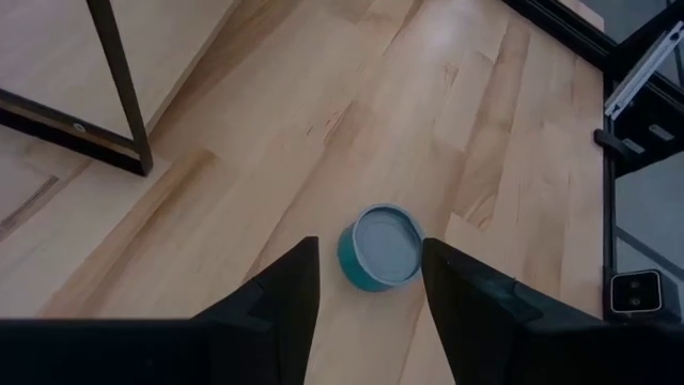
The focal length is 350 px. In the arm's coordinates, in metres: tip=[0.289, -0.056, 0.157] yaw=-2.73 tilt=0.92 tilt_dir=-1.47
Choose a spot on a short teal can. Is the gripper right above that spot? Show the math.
Short teal can: pixel (381, 241)
Going straight down, the gripper lands at: (270, 329)
Error right in the image ~ 0.075 m
Error up in the image ~ 0.067 m
Image right, in the arm's axes = (cos(yaw), sin(yaw)) = (cos(-2.73), sin(-2.73)) = (-0.916, -0.400)
Image up, in the arm's axes = (-sin(yaw), cos(yaw)) = (0.400, -0.916)
Move = error right * image right + error up * image up = 0.075 * (-0.916, -0.400) + 0.067 * (0.400, -0.916) = (-0.042, -0.091) m
New position = tip + move = (0.289, -0.056) + (-0.042, -0.091) = (0.247, -0.147) m
Distance to move = sqrt((-0.042)**2 + (-0.091)**2) = 0.100 m
Lined up (within 0.02 m)? 0.100 >= 0.02, so no
